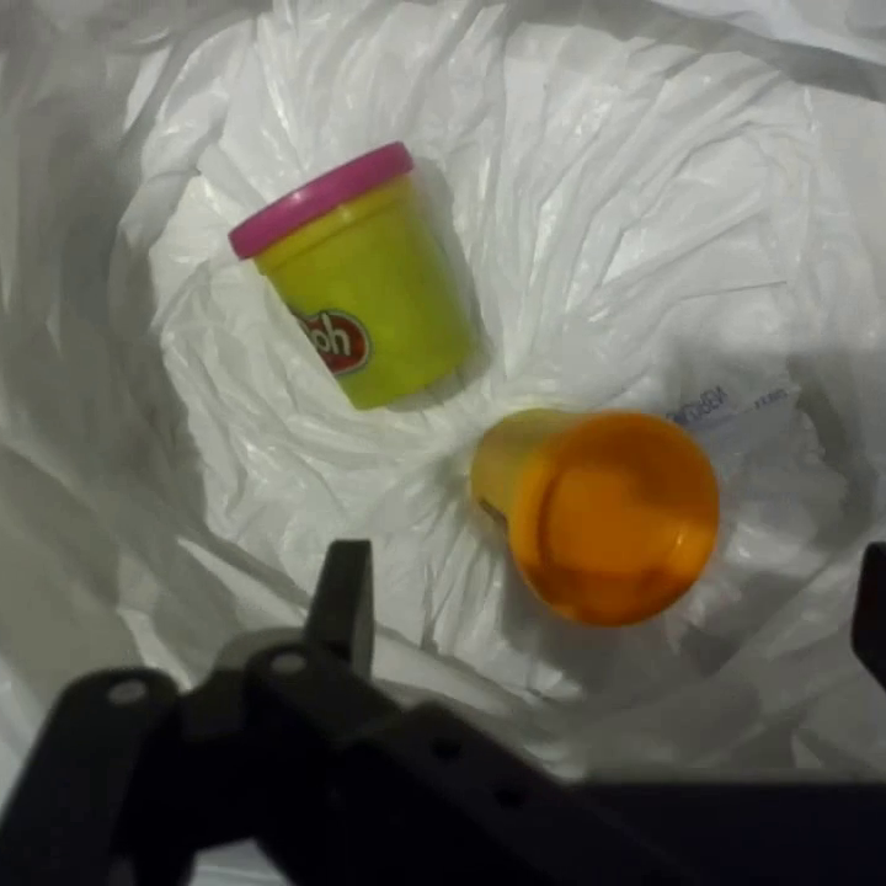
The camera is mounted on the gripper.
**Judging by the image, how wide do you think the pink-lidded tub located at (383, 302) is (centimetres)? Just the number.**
4.0

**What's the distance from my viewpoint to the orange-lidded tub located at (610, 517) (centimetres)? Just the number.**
20.4

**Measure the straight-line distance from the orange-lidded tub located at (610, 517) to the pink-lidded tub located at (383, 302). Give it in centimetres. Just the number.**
7.4

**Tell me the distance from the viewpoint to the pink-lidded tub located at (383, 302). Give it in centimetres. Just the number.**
21.6

